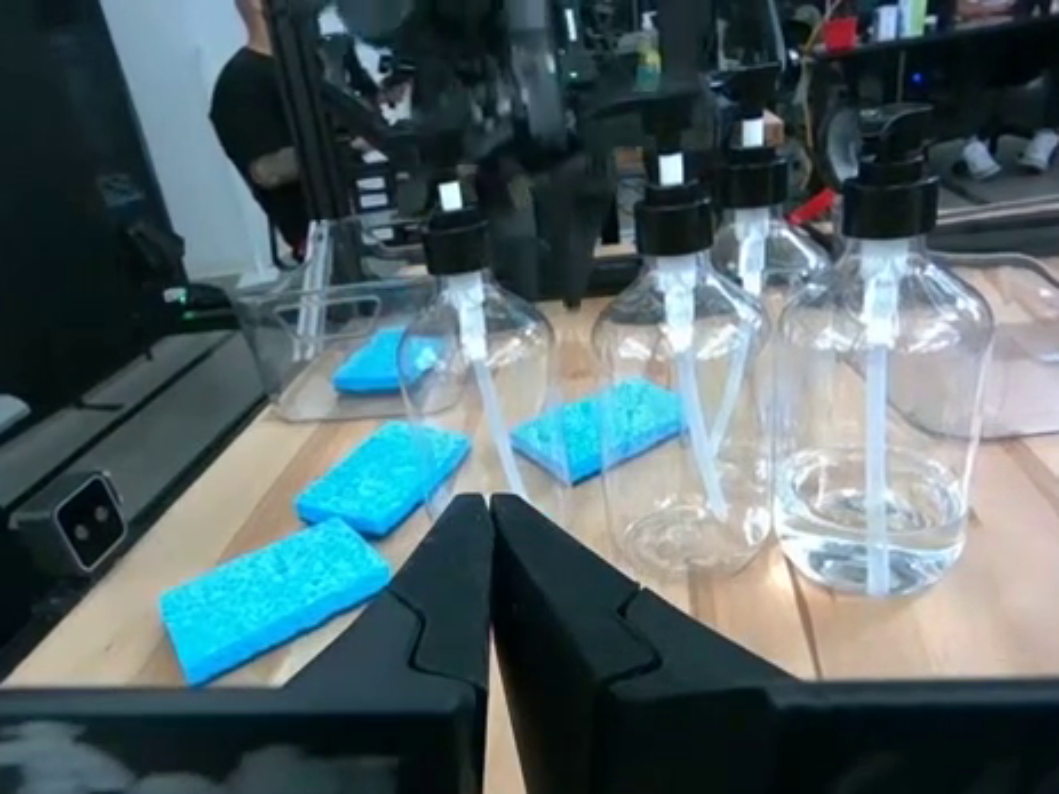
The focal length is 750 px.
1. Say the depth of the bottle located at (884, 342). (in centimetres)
About 25.8 centimetres.
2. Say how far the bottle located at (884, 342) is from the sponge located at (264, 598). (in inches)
I get 11.0 inches.
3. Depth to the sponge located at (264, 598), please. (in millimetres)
The camera is 353 millimetres from the sponge located at (264, 598).
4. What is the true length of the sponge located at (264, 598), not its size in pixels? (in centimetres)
I'd put the sponge located at (264, 598) at 10.2 centimetres.
